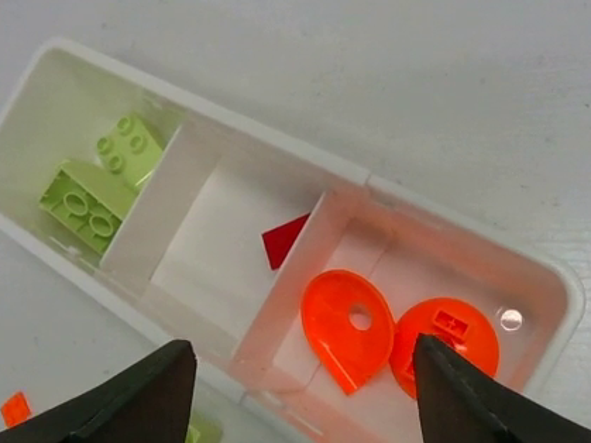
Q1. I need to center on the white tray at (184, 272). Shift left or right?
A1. left

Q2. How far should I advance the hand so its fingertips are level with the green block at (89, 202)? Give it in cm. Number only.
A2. 12.8

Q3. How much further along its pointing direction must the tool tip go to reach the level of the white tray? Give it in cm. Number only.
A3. 11.0

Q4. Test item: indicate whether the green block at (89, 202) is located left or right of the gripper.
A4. left

